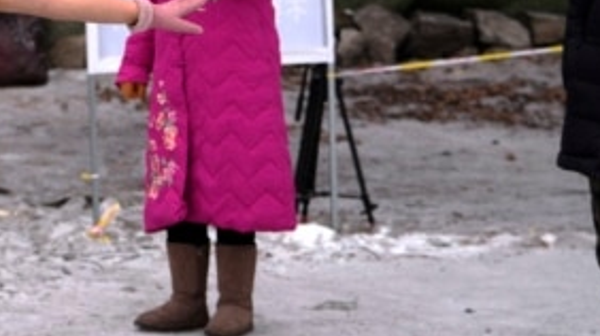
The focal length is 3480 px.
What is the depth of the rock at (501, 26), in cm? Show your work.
Opposite edges: (475, 30), (529, 30)
True size: about 32.9 cm
Size in pixels = 529 - 475 = 54 px
Depth = focal length * true size / size in pixels = 3480 * 32.9 / 54 = 2120.2 cm
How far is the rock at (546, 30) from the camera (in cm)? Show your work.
Opposite edges: (524, 21), (566, 21)
True size: about 25.3 cm
Size in pixels = 566 - 524 = 42 px
Depth = focal length * true size / size in pixels = 3480 * 25.3 / 42 = 2096.3 cm
